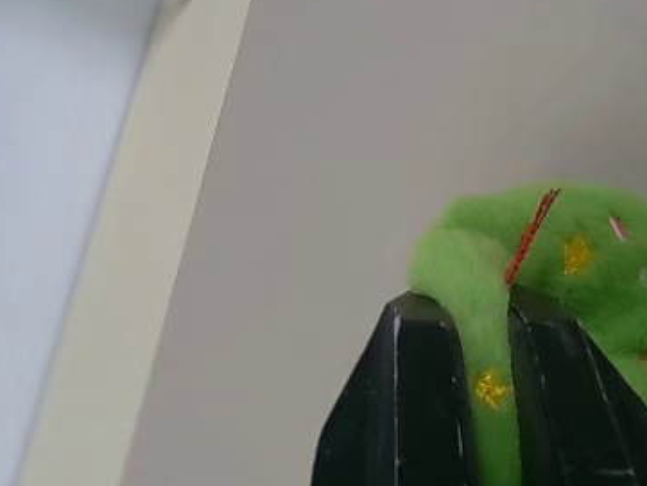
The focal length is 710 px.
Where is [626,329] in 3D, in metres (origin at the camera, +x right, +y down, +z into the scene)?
(0.044, 0.013, 0.100)

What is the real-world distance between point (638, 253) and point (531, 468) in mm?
49

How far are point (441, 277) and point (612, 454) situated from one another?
3.2 cm

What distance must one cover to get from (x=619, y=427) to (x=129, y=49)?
61.6 centimetres

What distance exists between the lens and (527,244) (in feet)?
0.314

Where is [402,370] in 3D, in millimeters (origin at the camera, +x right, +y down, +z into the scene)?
(8, 13, 69)

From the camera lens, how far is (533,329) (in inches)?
2.88

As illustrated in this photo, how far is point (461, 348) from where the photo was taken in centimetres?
7.3

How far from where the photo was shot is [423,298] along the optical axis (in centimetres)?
8.6

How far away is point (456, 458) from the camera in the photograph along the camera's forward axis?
61 mm

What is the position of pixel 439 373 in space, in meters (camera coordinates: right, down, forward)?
(0.011, 0.013, 0.068)

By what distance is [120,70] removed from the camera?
2.032 feet

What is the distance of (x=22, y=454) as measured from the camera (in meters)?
0.601

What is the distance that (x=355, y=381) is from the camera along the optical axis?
0.239 ft

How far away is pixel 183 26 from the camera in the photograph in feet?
1.813

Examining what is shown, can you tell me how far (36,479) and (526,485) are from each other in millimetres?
547
